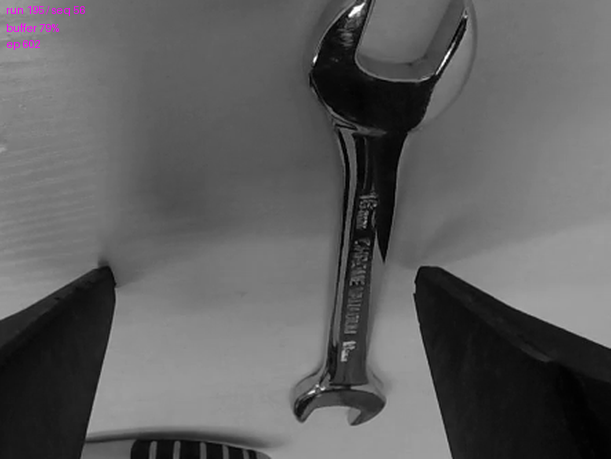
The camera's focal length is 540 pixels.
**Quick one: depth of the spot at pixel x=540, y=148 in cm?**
13.1 cm

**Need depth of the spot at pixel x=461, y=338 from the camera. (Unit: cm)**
11.7 cm

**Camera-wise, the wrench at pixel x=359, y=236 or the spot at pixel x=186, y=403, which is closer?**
The wrench at pixel x=359, y=236

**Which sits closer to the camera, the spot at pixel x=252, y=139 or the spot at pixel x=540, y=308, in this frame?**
The spot at pixel x=252, y=139

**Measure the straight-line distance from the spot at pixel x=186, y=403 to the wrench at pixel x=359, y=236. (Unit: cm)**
10.7 cm

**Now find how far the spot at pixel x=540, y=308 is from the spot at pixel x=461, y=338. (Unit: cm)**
7.7 cm

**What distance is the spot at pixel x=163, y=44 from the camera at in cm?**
10.1 cm

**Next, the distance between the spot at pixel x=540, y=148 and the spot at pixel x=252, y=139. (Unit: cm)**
6.9 cm

